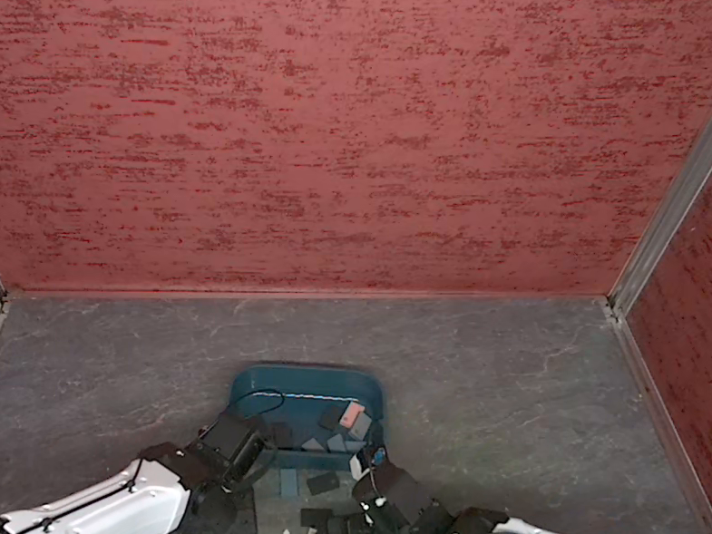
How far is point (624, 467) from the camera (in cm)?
101.4
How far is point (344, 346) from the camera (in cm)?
116.1
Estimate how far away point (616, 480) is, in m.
1.00
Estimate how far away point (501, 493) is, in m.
0.99
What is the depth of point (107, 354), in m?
1.14
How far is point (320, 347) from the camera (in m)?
1.16
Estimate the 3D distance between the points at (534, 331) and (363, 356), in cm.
32.3
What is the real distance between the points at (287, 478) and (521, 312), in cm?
56.4
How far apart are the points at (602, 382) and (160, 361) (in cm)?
76.1
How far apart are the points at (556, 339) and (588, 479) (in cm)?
28.5
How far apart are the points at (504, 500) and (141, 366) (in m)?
0.62
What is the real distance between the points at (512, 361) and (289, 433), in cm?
42.5
